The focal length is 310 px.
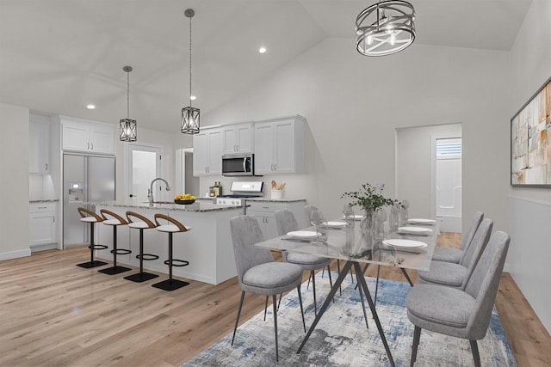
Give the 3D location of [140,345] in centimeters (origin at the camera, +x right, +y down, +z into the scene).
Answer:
(-98, 117, 227)

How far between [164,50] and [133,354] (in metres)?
3.97

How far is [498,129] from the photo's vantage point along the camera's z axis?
13.5 feet

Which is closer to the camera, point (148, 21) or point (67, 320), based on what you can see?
point (67, 320)

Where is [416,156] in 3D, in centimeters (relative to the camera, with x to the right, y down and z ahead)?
(302, -57, 674)

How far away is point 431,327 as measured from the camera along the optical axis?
167 cm

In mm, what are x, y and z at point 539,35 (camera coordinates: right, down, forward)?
(2229, -1251, 2648)

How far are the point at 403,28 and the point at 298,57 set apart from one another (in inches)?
153

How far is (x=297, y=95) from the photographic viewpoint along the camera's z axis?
5.68 m

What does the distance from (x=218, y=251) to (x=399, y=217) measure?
6.59 ft

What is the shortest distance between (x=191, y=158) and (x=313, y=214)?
292 inches

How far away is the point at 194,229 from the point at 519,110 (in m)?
3.85

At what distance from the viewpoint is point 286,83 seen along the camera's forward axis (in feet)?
19.0

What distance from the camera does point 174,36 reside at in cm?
432

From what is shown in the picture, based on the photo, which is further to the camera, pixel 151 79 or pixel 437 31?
pixel 151 79

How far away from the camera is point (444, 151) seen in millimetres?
7098

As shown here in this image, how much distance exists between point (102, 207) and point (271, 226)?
2724 mm

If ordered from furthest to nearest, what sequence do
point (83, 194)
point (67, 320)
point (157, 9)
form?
point (83, 194)
point (157, 9)
point (67, 320)

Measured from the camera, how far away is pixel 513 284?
358 cm

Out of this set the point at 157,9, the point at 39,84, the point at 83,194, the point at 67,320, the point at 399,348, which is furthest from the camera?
the point at 83,194

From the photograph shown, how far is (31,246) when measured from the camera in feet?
17.3

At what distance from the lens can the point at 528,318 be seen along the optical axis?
271 cm

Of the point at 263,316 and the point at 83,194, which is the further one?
the point at 83,194
